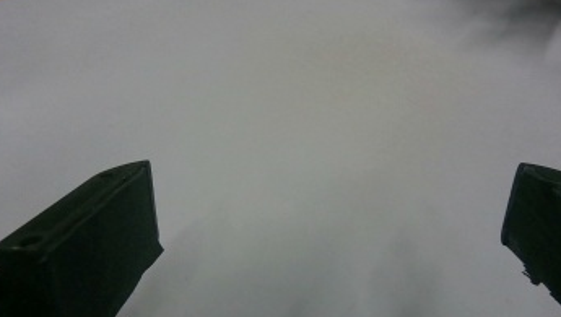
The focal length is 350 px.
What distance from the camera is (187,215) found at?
170mm

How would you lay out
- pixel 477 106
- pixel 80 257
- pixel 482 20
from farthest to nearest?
pixel 482 20
pixel 477 106
pixel 80 257

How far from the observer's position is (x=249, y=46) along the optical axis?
0.933ft

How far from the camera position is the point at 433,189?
0.593 ft

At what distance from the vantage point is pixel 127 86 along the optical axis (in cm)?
24.6

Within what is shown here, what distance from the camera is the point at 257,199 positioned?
0.177m

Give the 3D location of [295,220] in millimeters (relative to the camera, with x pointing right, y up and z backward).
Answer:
(7, -30, -168)

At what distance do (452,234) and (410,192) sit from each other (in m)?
0.029

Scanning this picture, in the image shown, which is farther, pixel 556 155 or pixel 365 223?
pixel 556 155

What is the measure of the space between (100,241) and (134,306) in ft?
0.282

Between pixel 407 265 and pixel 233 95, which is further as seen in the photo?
pixel 233 95

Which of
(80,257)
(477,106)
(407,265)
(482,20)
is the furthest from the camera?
(482,20)

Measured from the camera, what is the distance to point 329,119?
0.220 m

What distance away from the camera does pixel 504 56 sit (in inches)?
10.82

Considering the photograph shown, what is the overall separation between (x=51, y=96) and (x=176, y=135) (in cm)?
9.8

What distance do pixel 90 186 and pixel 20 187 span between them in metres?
0.139

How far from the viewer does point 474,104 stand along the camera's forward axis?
23.0 cm

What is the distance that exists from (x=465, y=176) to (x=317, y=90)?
109mm

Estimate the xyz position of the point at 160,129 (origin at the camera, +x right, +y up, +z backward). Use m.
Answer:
(-0.072, 0.018, -0.215)

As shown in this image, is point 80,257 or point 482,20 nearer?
point 80,257

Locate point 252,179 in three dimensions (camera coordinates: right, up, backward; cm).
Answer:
(-1.4, -1.1, -18.6)

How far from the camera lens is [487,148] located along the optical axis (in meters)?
0.202

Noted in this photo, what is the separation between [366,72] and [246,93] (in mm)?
91
